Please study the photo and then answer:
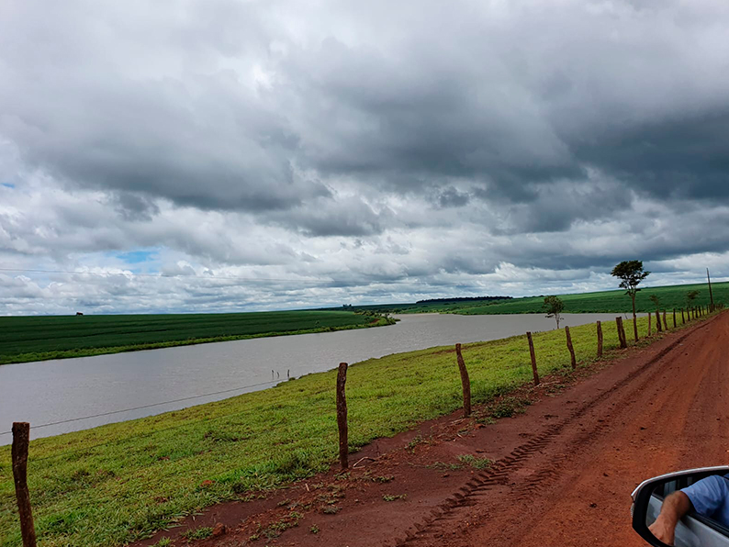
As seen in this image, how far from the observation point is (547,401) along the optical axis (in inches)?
574

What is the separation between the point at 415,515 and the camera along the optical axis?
22.9ft

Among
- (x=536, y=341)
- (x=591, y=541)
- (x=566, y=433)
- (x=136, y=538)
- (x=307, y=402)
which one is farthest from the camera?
(x=536, y=341)

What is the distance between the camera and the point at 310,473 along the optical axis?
955 cm

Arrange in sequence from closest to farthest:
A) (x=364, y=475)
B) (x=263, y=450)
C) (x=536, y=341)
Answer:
1. (x=364, y=475)
2. (x=263, y=450)
3. (x=536, y=341)

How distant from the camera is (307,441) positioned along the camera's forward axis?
41.0 feet

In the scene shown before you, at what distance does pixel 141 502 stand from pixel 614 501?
29.7 feet

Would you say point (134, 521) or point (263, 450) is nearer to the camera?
point (134, 521)

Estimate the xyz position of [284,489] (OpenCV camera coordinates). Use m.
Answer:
(-1.66, 4.48, 8.71)

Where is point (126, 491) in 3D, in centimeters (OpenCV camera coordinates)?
(-577, 530, 1021)

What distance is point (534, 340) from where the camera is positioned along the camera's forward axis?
38102 mm

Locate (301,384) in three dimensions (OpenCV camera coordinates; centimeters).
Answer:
(-457, 809, 3061)

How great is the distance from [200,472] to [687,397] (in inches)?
581

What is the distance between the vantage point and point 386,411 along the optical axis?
1540cm

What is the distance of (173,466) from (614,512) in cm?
1114

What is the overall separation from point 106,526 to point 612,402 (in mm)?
13835

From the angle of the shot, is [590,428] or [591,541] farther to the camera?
[590,428]

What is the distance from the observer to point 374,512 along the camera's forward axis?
724 centimetres

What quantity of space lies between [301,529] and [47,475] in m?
11.4

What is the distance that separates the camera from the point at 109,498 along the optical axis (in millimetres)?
9743

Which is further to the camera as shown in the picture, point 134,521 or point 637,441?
point 637,441

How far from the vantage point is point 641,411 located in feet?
39.7

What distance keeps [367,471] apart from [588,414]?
7.07 m
